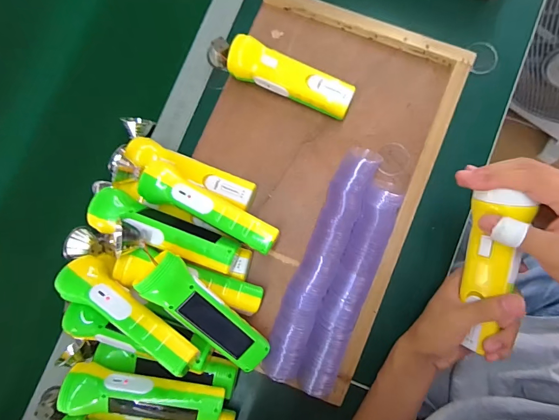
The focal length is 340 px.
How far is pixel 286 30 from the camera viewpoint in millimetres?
499

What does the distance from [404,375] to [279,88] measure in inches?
14.85

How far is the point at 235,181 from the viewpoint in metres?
0.429

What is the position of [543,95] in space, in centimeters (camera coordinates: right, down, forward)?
(57.5, -24.7, 73.6)

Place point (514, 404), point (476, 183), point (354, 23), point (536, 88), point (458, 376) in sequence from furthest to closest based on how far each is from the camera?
point (536, 88) → point (354, 23) → point (458, 376) → point (514, 404) → point (476, 183)

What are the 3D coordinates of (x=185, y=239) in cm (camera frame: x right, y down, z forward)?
(-9.9, 3.3, 36.5)

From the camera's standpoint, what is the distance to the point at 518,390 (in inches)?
15.11

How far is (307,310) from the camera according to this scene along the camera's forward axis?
1.312 feet

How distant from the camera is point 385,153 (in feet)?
1.480

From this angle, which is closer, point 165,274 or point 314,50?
point 165,274

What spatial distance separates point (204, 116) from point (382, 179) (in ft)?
0.845

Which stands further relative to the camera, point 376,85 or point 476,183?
point 376,85

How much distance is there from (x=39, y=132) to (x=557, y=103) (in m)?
1.025

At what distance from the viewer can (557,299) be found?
1.378ft

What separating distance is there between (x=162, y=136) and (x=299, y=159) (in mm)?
188

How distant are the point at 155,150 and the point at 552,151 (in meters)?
0.926

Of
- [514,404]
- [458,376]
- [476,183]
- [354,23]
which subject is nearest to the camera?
[476,183]

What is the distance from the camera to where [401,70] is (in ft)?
1.543

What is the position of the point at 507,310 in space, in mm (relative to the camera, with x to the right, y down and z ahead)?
(202, 89, 284)

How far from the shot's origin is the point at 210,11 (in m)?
0.510

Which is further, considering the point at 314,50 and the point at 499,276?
the point at 314,50

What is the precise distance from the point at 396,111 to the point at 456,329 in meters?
0.288

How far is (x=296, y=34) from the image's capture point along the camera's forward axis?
0.496 m
